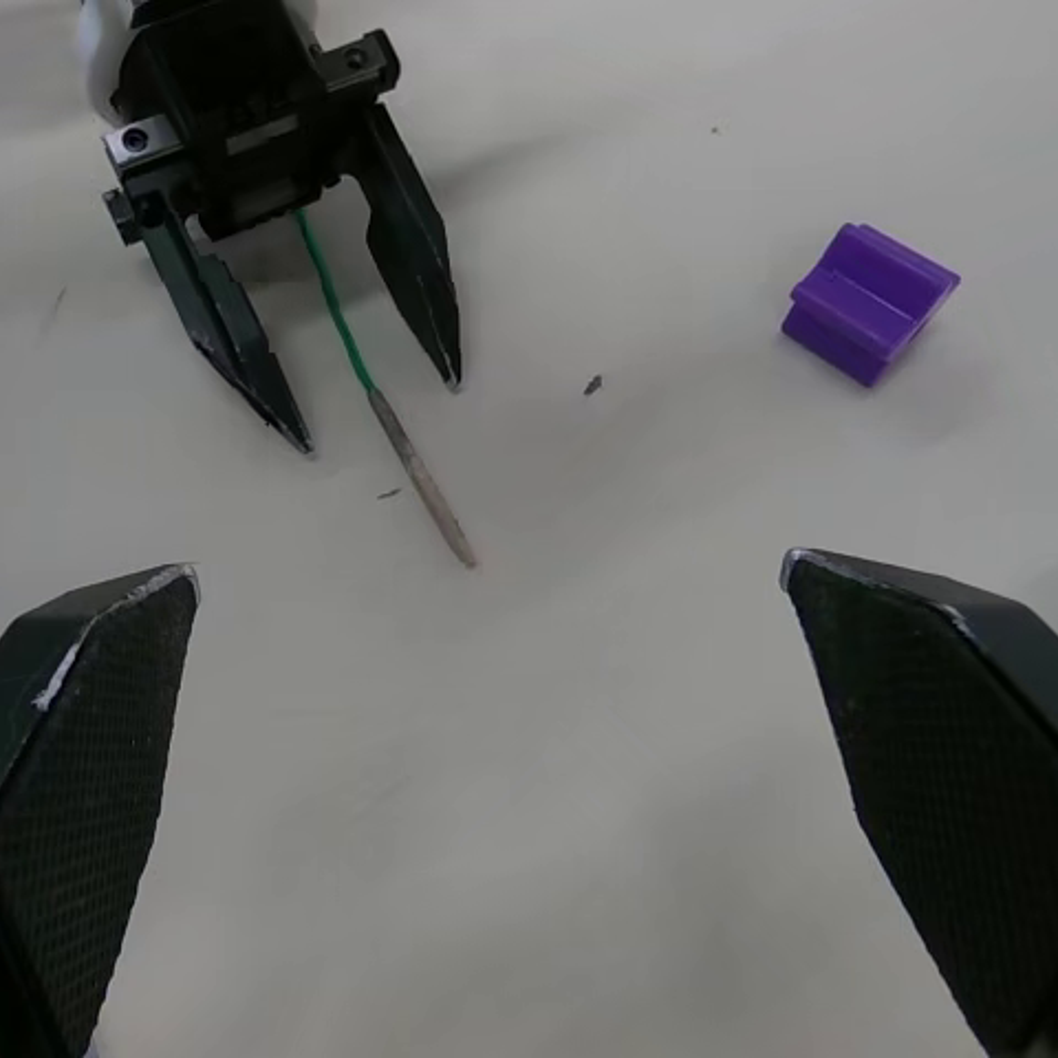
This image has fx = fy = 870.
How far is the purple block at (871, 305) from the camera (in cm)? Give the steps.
Real span ≈ 3.0 cm
Opposite edges: (819, 264), (913, 337)
Span in pixels = √((913 − 819)² + (337 − 264)²) = 119 px
Distance from the camera = focal length × real span / span in pixels = 870 × 3.0 / 119 = 21.9 cm
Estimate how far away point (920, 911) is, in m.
0.077
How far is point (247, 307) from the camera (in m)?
0.218
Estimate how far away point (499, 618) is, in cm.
19.7
